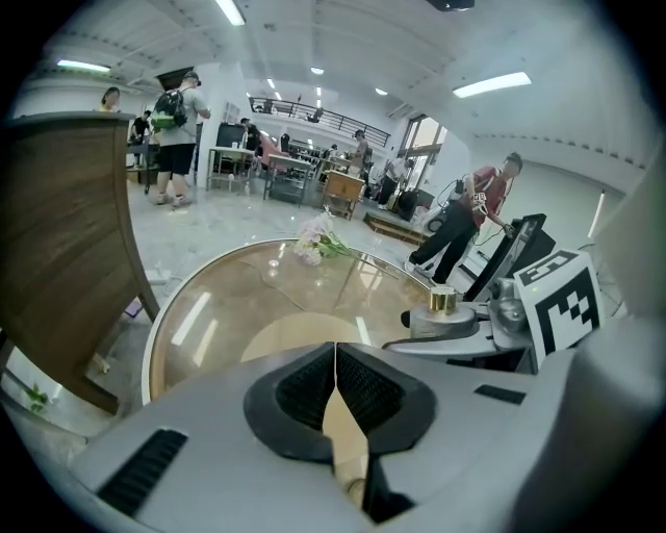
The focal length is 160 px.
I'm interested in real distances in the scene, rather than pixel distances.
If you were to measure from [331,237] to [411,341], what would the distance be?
0.296 metres

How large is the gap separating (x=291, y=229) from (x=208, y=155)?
2.227 metres

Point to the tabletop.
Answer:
(229, 303)

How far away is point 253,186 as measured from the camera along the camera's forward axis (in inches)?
101.94

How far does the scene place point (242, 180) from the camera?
2378 mm

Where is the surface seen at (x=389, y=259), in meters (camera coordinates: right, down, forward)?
(0.670, -0.065, 1.837)

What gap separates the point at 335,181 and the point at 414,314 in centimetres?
279.0

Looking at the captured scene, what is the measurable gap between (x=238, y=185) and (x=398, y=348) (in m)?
3.370

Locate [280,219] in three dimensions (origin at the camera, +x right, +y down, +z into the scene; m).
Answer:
(-0.676, -0.579, 1.872)

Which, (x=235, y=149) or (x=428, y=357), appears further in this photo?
(x=235, y=149)

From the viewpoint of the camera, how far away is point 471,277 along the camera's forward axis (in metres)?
2.509

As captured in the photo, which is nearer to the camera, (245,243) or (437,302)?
(437,302)

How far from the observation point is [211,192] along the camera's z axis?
2160 mm

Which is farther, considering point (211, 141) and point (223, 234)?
point (211, 141)

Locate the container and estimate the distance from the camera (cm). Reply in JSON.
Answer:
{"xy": [444, 313], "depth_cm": 13.2}

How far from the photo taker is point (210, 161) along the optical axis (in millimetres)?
2085

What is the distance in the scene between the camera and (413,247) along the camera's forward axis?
273.2 centimetres

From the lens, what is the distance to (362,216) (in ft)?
10.725

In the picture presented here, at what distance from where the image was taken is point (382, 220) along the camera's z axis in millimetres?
2992
